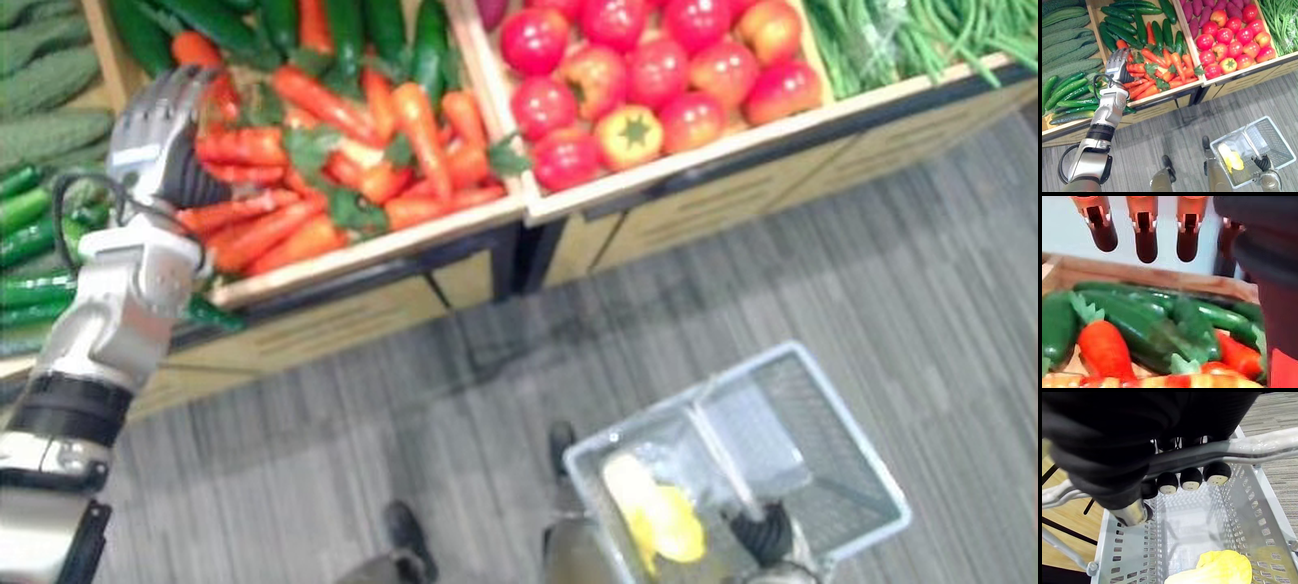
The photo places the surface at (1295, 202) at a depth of 5 cm.
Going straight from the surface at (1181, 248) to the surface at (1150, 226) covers 3 cm.
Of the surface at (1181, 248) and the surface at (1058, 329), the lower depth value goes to the surface at (1181, 248).
